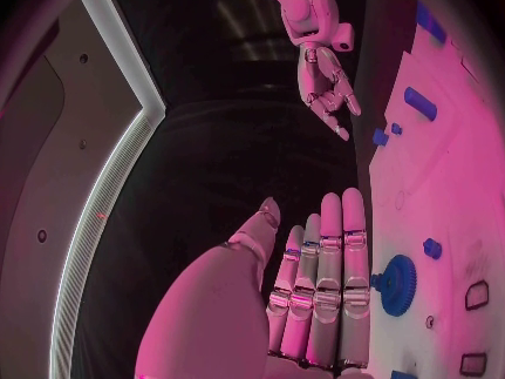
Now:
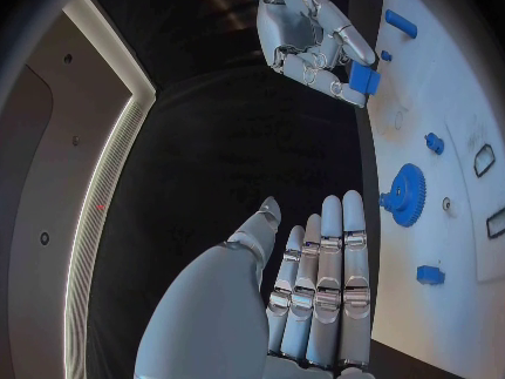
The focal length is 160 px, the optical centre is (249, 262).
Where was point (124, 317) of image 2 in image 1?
[113, 330]
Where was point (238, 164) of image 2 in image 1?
[238, 200]
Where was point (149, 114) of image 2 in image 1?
[157, 130]
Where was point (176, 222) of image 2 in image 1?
[172, 247]
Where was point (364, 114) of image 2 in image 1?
[366, 173]
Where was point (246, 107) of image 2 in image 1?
[251, 141]
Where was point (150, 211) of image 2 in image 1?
[148, 231]
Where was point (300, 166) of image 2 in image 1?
[298, 210]
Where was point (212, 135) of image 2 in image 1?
[216, 165]
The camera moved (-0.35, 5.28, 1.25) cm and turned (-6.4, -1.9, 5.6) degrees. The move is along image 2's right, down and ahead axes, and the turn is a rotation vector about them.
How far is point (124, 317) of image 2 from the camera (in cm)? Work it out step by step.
Same point in image 1: (113, 330)
Lens distortion: too large to triangulate
Depth by eye: about 75.6 cm
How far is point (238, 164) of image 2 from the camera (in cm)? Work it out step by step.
Same point in image 1: (238, 200)
Lens distortion: too large to triangulate
Depth by eye: about 65.9 cm
